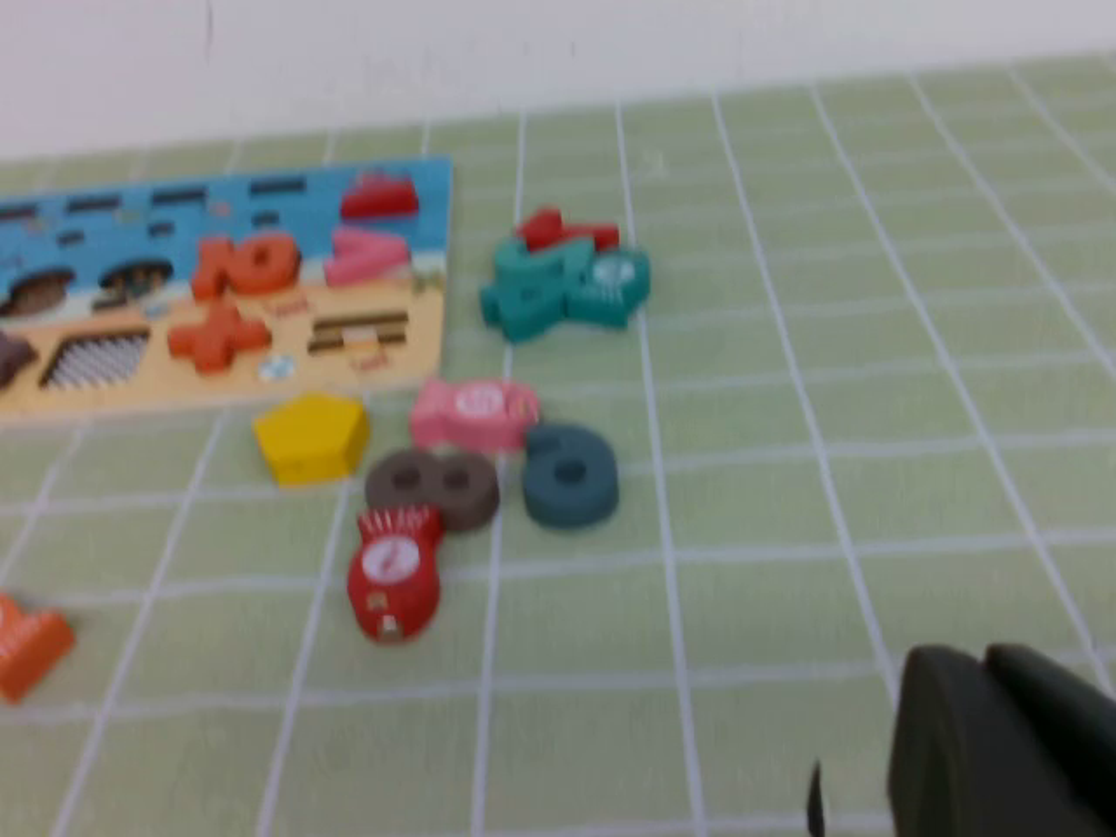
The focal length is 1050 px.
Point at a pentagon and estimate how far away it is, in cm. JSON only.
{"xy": [313, 433], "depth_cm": 32.4}
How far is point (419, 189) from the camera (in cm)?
45.2
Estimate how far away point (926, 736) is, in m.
0.10
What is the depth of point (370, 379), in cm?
35.7
